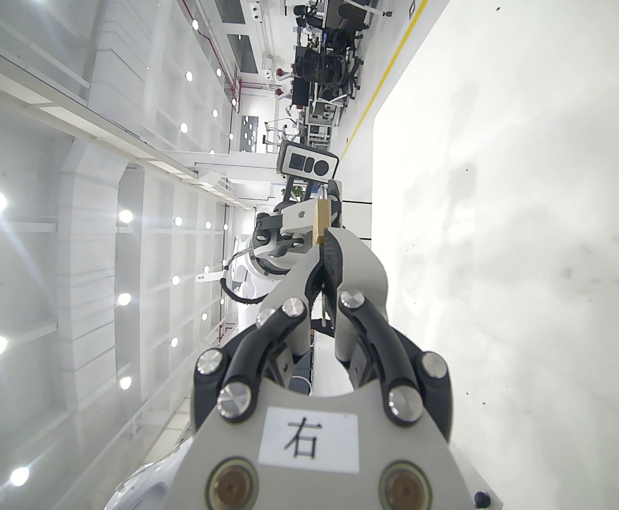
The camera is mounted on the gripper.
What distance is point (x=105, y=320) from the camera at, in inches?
126.6 inches.

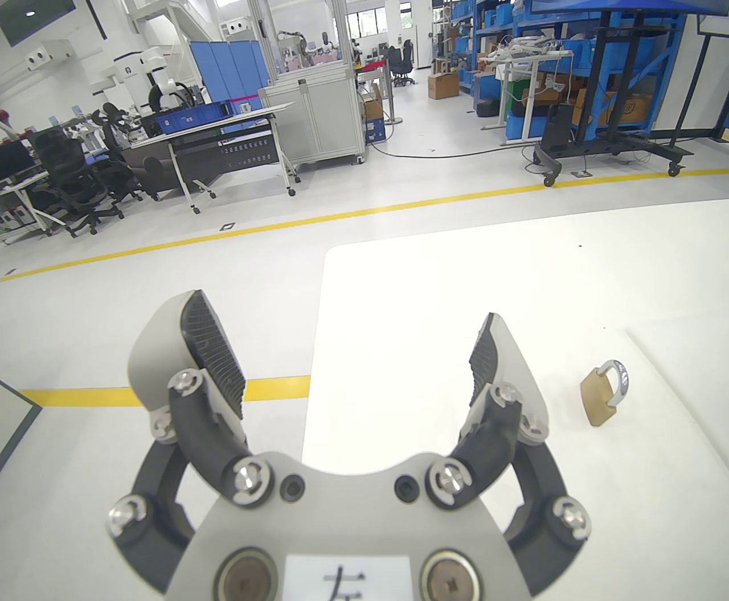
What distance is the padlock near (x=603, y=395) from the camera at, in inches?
9.1 inches.

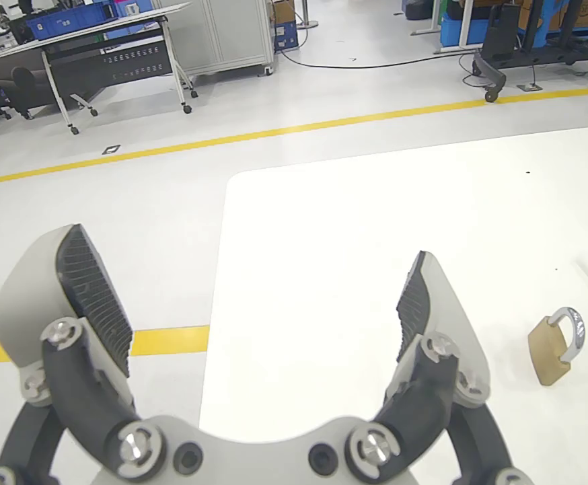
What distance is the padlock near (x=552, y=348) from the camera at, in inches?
10.0 inches.

